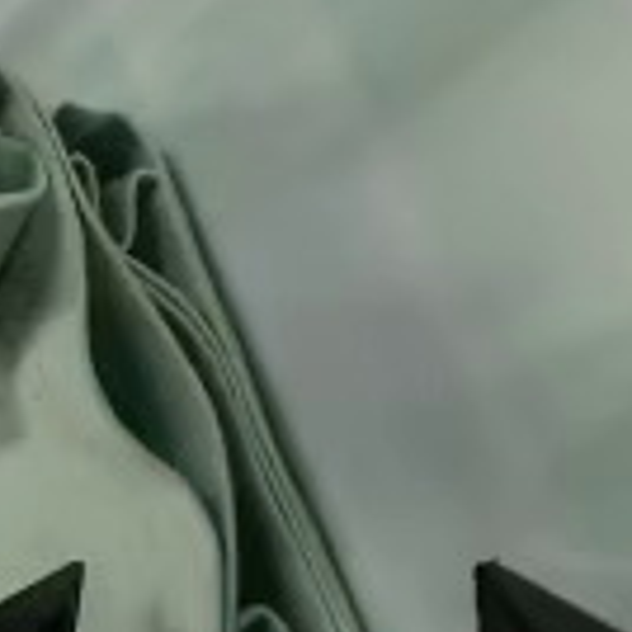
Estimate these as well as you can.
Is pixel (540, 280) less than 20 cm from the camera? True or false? true
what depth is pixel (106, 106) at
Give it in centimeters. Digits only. 19.9
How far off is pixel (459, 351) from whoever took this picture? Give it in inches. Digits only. 6.5
